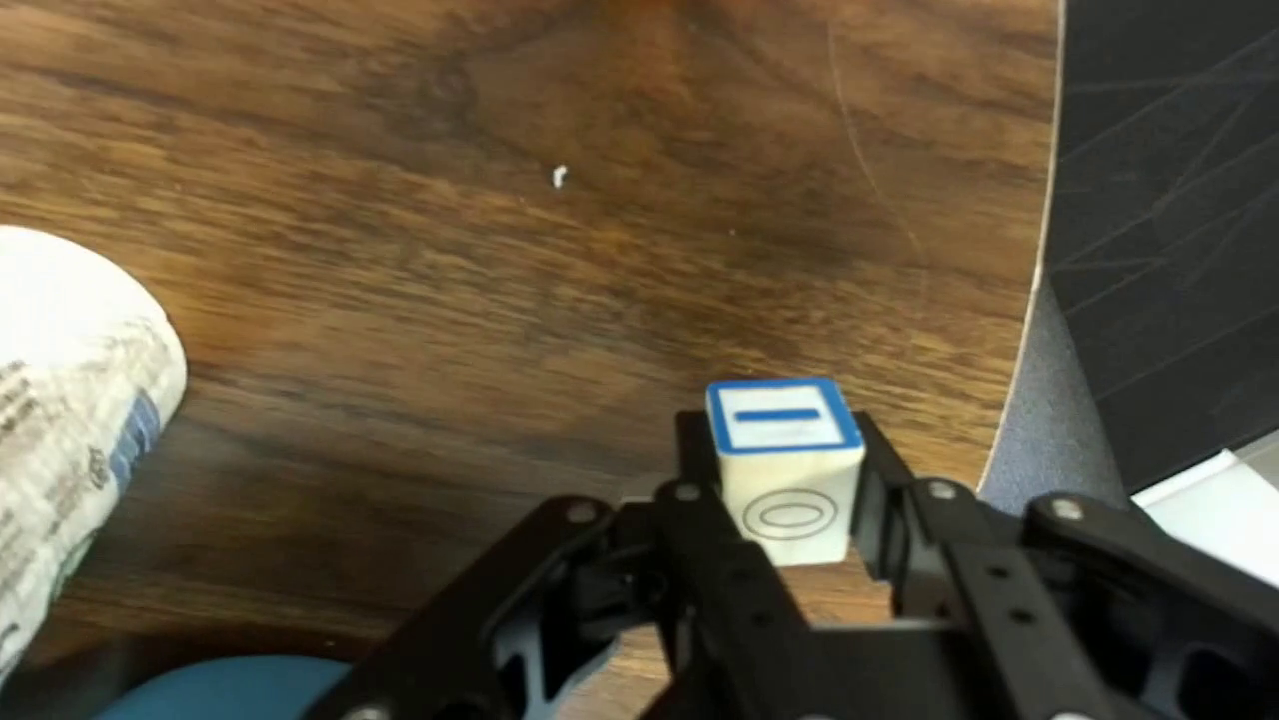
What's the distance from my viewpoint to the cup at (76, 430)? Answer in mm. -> 135 mm
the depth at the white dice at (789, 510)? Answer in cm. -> 14.7 cm
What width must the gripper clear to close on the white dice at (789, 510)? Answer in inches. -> 1.1 in
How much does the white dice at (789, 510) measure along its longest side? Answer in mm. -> 39 mm
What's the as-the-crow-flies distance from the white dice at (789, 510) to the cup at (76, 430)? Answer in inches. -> 5.3 in
